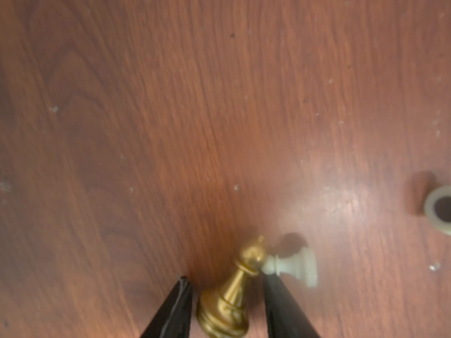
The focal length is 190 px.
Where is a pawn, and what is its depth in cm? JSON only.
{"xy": [291, 267], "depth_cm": 10.1}
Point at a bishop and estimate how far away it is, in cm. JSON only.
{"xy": [232, 298], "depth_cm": 9.0}
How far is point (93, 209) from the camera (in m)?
0.097
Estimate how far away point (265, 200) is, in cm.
9.6
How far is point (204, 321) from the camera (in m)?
0.089
